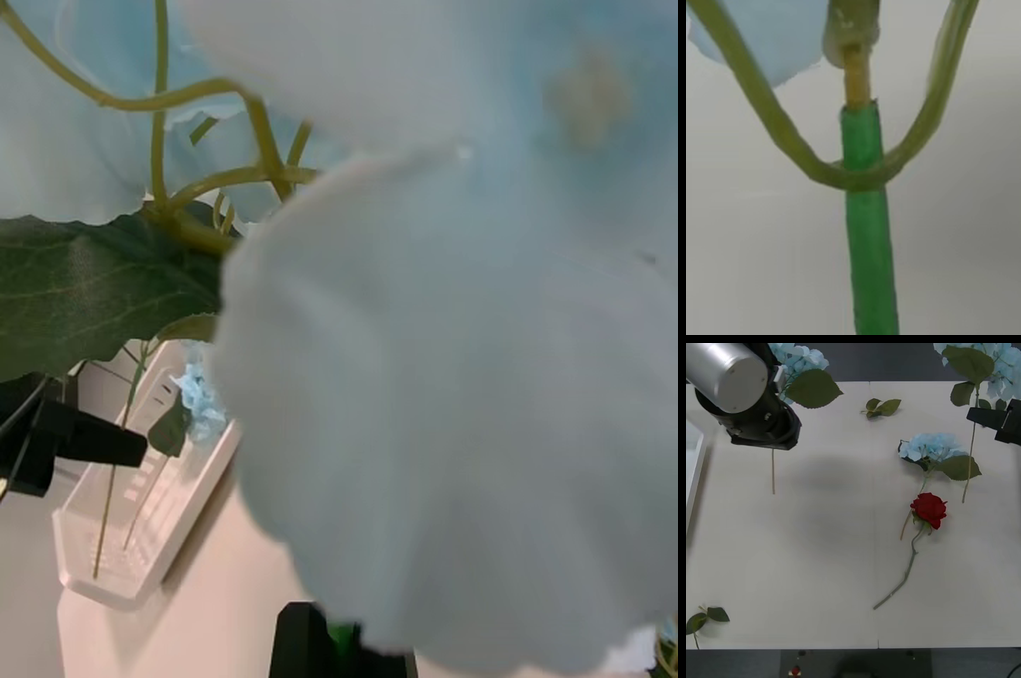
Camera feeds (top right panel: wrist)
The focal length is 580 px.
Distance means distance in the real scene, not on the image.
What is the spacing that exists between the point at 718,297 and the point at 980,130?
0.519 feet

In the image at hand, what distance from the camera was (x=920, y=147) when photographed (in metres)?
0.284

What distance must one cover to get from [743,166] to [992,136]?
4.90 inches

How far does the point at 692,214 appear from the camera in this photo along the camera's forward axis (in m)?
0.296

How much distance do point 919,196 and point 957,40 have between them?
0.256ft

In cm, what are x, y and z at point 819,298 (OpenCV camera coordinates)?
(-1.7, 6.8, 29.4)

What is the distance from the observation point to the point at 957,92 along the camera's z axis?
28.3 cm

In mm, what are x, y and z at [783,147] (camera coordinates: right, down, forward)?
(-34, -10, 290)

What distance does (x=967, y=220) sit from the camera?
0.939 ft

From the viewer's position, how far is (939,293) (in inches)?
11.41

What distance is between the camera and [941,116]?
0.929 feet

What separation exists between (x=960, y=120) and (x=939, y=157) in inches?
0.81

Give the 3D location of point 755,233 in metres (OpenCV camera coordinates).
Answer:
(-0.049, 0.034, 0.294)

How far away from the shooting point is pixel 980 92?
282 millimetres

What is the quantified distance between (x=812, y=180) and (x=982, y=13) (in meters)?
0.116

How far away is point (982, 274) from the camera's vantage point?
0.943 ft

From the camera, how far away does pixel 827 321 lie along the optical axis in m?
0.295

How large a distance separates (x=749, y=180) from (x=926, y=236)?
0.093 m
